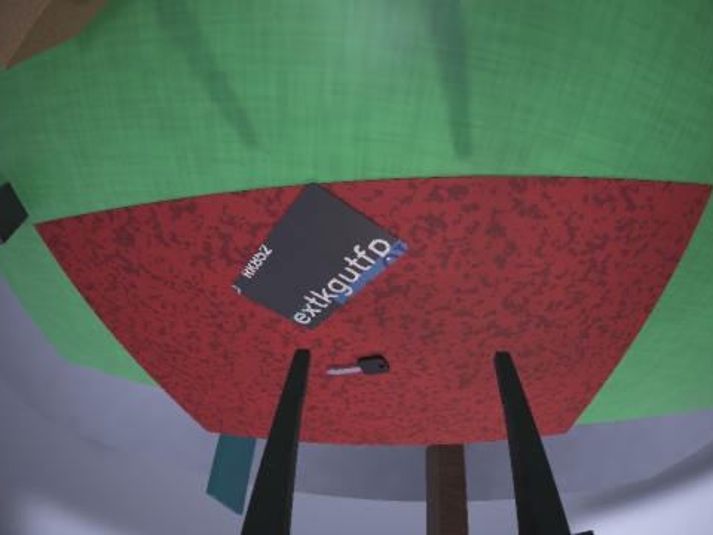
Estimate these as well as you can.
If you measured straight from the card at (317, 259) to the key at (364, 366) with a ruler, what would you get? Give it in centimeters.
9.3 centimeters
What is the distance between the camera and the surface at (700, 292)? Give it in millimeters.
172 millimeters
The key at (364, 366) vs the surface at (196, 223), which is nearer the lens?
The surface at (196, 223)
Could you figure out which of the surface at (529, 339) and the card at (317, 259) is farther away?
The surface at (529, 339)
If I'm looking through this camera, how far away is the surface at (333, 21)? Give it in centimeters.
10.7 centimeters
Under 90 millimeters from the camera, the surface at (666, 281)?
No
